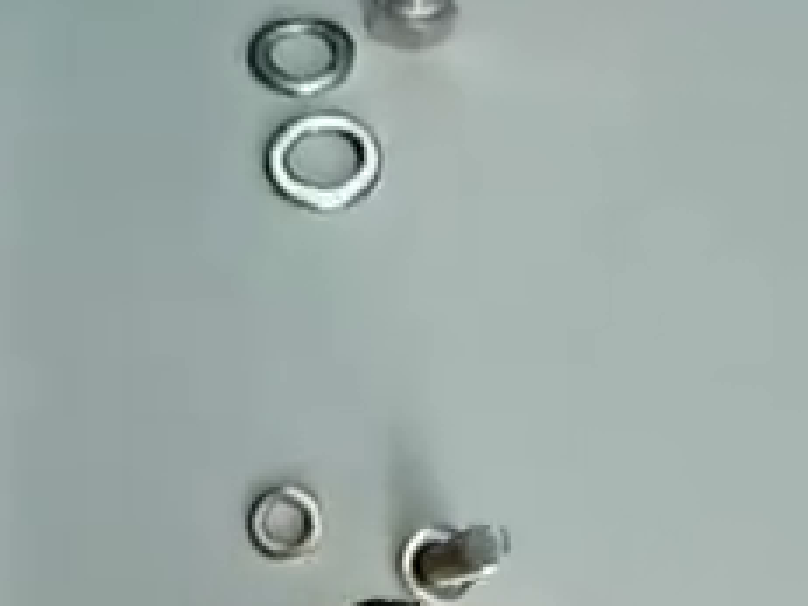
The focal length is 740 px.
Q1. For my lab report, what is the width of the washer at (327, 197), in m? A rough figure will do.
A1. 0.03 metres

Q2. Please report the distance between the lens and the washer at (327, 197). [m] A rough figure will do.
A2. 0.22 metres

